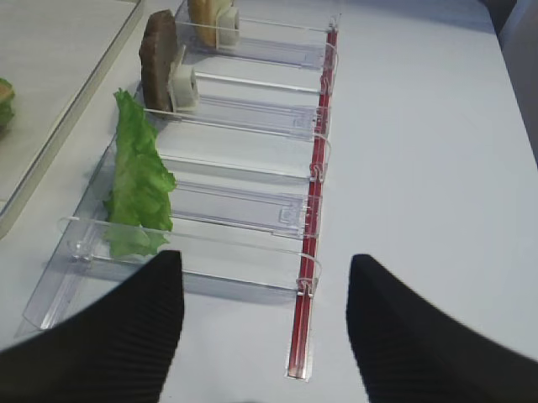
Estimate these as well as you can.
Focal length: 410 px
Lateral offset, tool tip to the lettuce at pixel x=139, y=201, in centimetres?
8.7 centimeters to the left

can u tell if the red strip at pixel x=303, y=304 is left or right of gripper
Right

How much more must the gripper move forward for its fingers to be level with the lettuce at pixel x=139, y=201, in centimetres?
About 14.7 centimeters

How far forward until the jaws are level with the red strip at pixel x=303, y=304, in centimetres?
About 13.8 centimeters

What vertical jog, in the end effector's frame, puts the fingertips in line with the red strip at pixel x=303, y=304, in centimetres?
11.7 centimeters down

